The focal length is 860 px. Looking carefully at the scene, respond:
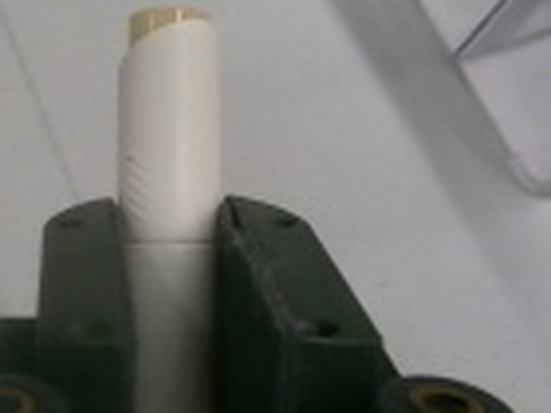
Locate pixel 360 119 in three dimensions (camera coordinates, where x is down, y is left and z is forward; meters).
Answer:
(-0.022, -0.020, 0.226)

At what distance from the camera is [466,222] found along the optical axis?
22.2cm

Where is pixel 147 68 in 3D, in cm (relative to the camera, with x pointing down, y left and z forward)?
(-1.5, 1.4, 9.2)

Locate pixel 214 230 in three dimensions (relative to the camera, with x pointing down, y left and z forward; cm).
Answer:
(0.3, 0.7, 9.8)

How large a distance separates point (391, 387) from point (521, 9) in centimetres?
15.4

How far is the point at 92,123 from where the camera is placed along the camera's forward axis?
204mm

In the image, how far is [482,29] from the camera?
0.22 m

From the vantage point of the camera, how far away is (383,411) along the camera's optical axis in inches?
2.91

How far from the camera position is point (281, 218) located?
0.327 feet

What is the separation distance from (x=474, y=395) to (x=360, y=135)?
0.15m

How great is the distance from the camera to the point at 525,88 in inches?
8.65

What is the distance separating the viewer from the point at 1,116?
19.8 cm

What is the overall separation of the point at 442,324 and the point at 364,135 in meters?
0.05

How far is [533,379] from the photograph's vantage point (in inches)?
8.31

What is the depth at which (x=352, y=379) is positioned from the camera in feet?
0.26

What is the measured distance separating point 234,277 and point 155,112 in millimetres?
20

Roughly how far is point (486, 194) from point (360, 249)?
0.124ft
